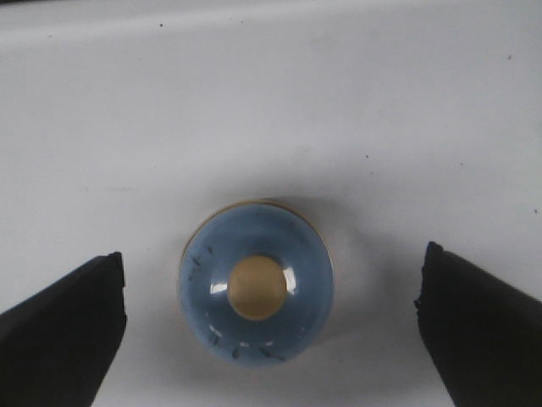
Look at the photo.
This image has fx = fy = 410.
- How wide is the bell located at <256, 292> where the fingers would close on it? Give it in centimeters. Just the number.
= 5.6
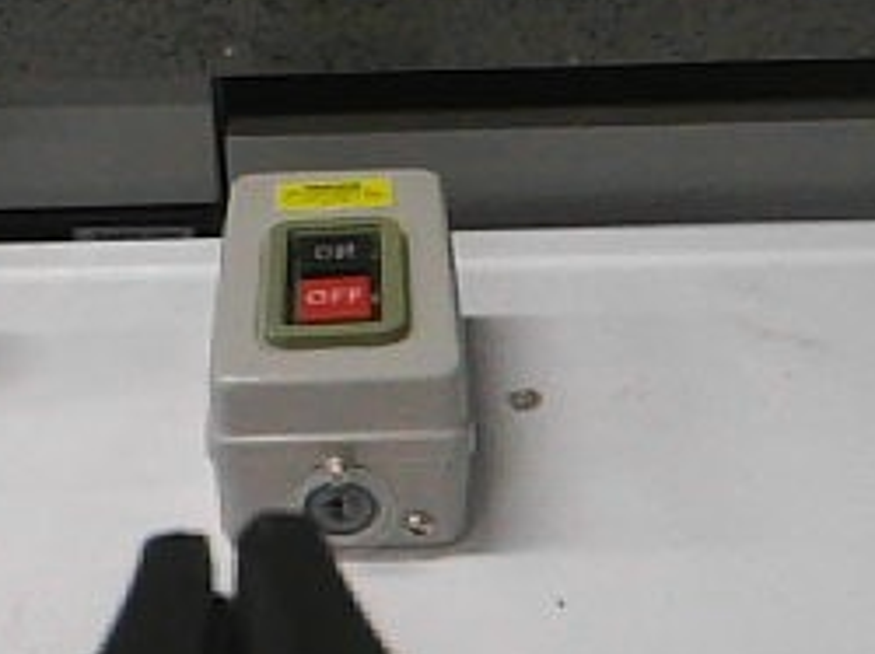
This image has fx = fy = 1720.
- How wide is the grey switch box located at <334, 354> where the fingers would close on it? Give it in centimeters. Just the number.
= 5.7
